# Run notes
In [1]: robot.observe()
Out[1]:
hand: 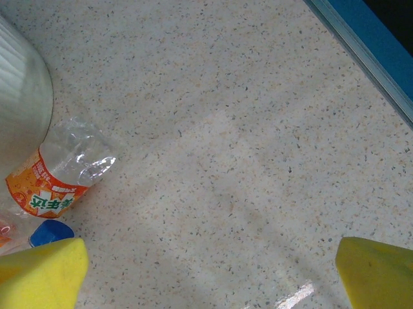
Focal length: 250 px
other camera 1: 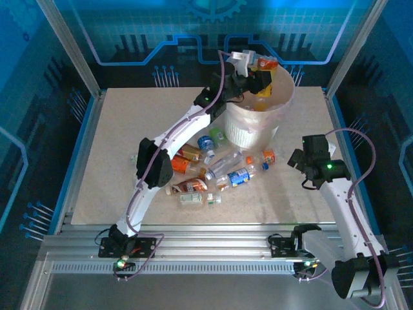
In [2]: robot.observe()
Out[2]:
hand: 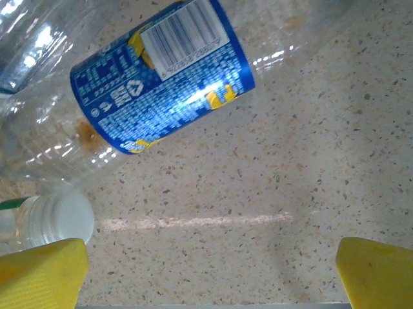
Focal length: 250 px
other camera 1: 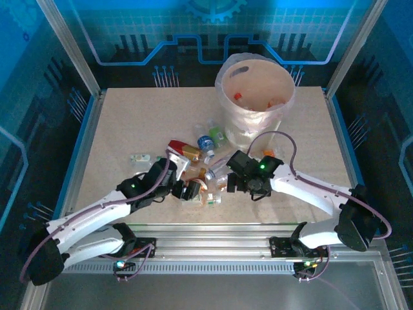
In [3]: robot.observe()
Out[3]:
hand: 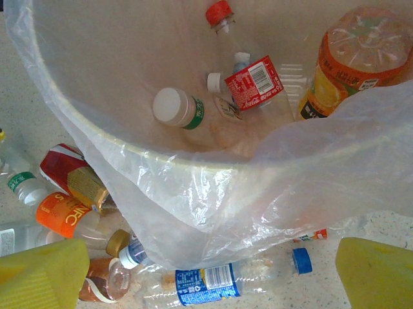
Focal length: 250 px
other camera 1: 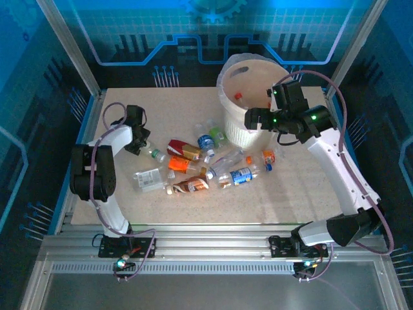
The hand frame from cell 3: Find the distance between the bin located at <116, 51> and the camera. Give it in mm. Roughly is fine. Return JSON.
{"answer_mm": 218}
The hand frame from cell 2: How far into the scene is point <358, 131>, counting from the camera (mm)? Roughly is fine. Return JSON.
{"answer_mm": 164}
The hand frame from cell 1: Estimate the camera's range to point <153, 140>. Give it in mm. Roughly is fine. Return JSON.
{"answer_mm": 267}
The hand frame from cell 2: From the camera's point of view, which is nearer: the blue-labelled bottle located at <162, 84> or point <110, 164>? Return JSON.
{"answer": "blue-labelled bottle located at <162, 84>"}
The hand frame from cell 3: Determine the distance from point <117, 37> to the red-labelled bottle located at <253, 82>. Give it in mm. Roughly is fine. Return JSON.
{"answer_mm": 153}
